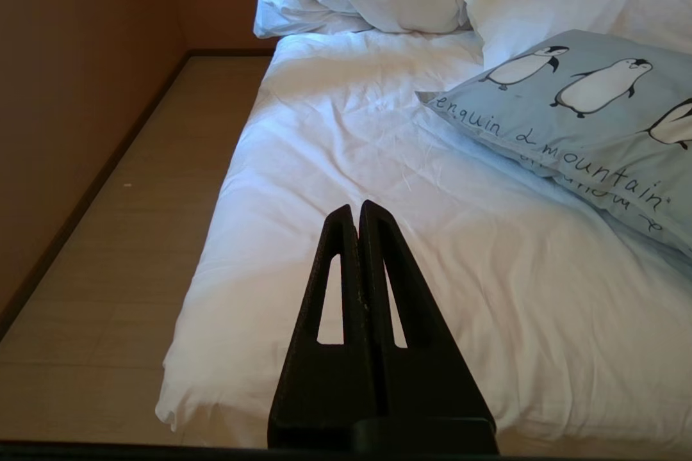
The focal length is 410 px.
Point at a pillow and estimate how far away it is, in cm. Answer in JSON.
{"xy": [601, 128], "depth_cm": 51.6}
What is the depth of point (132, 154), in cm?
175.6
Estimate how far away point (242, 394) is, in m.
0.438
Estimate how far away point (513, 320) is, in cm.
45.4
